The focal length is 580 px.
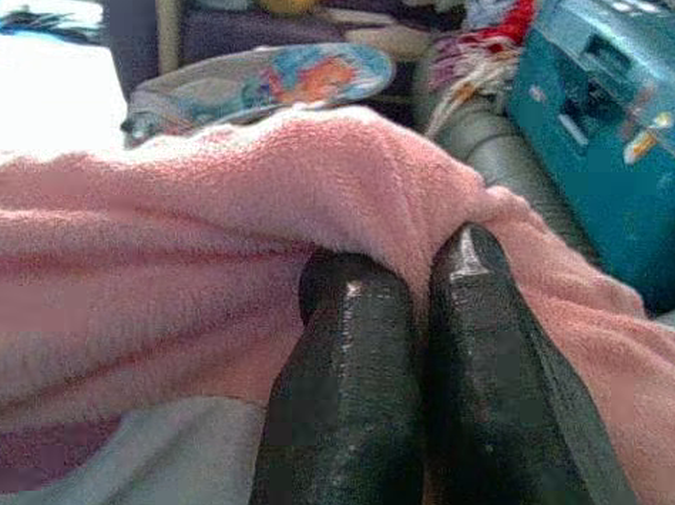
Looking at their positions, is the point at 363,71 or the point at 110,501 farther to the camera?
the point at 363,71

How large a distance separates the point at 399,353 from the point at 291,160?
0.120 ft

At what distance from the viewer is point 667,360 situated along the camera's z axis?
0.11 metres

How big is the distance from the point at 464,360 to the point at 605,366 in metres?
0.05

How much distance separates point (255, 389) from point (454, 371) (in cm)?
4.5

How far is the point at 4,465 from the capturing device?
10.0cm

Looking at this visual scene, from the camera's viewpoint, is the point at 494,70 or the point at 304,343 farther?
the point at 494,70

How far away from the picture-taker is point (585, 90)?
764 mm

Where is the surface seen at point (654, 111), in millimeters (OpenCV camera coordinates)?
(355, -157, 622)

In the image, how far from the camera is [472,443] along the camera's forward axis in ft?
0.19

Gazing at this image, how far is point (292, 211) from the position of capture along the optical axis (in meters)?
0.09

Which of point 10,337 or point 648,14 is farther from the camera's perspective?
point 648,14

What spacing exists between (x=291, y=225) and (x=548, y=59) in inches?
35.97

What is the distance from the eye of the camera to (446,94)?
1.18 meters

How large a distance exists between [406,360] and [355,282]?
0.047 ft

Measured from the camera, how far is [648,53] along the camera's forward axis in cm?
66.1

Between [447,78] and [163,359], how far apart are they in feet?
3.96

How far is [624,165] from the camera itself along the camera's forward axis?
66.1cm

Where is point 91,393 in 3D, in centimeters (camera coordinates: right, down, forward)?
(-4.1, 2.3, 9.9)

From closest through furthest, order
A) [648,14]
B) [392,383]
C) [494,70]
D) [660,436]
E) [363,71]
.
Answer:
[392,383] → [660,436] → [648,14] → [494,70] → [363,71]

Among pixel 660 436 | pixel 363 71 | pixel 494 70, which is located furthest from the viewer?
pixel 363 71

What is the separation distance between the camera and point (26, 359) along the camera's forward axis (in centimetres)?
9.6

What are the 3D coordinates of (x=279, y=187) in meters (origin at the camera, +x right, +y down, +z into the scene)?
(-0.009, -0.010, 0.088)
